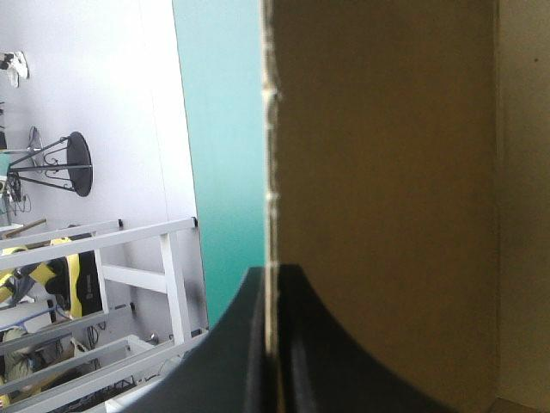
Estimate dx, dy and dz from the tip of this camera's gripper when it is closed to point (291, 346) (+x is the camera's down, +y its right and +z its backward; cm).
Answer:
(-0.1, 0.2, 4.0)

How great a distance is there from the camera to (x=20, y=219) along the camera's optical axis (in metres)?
5.053

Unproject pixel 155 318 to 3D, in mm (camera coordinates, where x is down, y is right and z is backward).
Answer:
(872, -755, -2788)

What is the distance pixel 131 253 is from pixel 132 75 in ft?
3.924

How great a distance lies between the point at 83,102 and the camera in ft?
10.873

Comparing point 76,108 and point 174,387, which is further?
point 76,108

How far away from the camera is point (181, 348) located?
2.148m

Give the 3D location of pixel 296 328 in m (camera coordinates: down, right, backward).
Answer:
(0.028, 0.005, -0.084)

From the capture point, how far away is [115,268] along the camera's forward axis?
2.871 meters

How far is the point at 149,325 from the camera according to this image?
2869mm

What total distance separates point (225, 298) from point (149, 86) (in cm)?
223.6

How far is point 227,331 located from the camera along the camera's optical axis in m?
0.083

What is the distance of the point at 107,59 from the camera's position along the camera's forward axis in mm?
2910

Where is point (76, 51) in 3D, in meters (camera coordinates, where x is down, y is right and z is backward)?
(-1.034, -1.509, -3.310)

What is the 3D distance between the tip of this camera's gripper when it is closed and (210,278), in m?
0.442

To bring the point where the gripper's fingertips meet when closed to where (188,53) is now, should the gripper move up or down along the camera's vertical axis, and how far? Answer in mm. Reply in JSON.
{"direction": "up", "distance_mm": 196}

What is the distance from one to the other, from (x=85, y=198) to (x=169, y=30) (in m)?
1.857

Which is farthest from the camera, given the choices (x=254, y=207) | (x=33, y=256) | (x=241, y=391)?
(x=33, y=256)

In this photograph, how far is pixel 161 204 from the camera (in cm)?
259.7

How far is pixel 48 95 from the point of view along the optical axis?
3.905 metres

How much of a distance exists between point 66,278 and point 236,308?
373.6cm

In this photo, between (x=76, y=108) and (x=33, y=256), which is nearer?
(x=33, y=256)

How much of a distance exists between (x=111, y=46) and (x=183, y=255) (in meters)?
1.491

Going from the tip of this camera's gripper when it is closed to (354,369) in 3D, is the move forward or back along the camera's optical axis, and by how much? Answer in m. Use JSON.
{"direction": "back", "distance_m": 0.051}

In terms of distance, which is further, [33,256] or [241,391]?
[33,256]

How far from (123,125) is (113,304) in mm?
1370

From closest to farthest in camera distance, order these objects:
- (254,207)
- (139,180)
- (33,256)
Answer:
(254,207)
(33,256)
(139,180)
